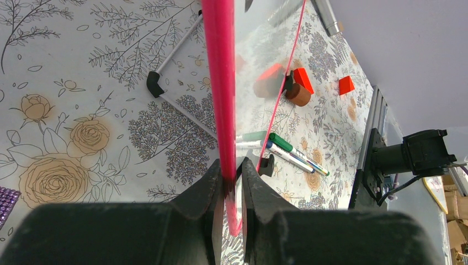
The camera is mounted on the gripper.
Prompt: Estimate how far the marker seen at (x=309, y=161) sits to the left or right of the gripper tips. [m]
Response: For the marker seen at (x=309, y=161): 0.115 meters right.

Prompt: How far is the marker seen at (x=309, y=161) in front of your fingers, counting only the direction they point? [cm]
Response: Approx. 12.1 centimeters.

